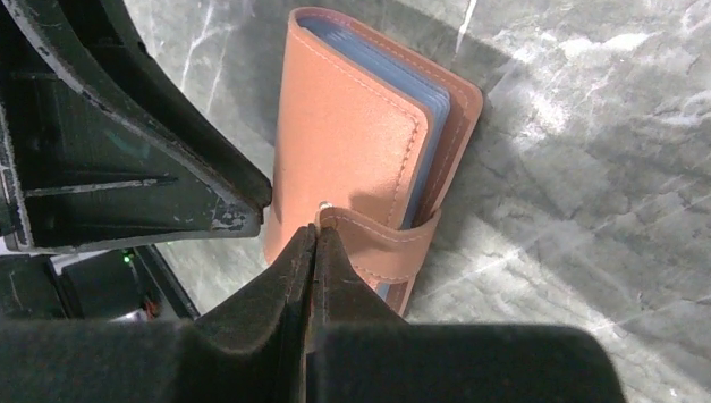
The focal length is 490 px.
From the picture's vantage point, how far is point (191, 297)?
0.400 m

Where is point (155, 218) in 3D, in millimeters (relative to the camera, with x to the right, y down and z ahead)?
(-75, 6, 183)

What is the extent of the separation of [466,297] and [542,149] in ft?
0.202

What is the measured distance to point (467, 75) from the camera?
5.65 inches

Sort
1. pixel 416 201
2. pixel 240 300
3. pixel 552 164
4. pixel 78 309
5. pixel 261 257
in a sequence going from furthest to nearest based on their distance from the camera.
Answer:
pixel 78 309 > pixel 261 257 > pixel 416 201 > pixel 552 164 > pixel 240 300

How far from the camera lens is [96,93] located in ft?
0.503

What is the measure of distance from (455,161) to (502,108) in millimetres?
20

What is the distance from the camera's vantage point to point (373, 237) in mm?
152

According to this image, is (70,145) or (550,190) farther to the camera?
(70,145)

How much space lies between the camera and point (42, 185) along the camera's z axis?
6.49 inches

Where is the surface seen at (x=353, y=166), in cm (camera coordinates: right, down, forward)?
(-0.1, -1.1, 15.6)

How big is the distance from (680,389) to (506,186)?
66 millimetres

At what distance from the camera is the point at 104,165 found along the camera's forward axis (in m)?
0.172

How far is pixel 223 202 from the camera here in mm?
183

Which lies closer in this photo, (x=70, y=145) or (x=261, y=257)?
(x=70, y=145)

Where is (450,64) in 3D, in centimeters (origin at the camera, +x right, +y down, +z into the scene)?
(2.8, -4.1, 14.7)

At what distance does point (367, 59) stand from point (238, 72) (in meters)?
0.108

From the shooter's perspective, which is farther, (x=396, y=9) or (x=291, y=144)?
(x=291, y=144)

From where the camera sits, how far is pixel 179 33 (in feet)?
0.904

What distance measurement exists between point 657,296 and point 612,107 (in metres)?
0.048

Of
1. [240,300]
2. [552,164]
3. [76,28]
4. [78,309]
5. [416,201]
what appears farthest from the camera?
[78,309]

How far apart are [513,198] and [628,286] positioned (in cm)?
3.7

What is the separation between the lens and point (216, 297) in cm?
35.7
